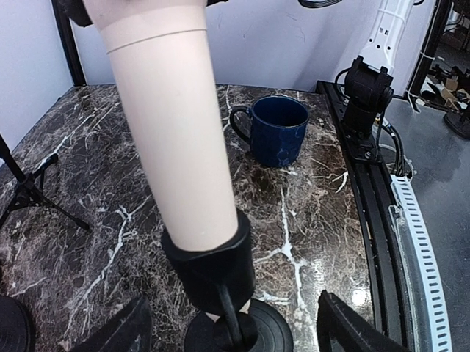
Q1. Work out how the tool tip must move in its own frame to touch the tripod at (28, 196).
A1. It's 295 mm left, 54 mm down and 185 mm forward in the gripper's frame.

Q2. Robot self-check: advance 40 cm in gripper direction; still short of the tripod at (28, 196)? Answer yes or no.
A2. no

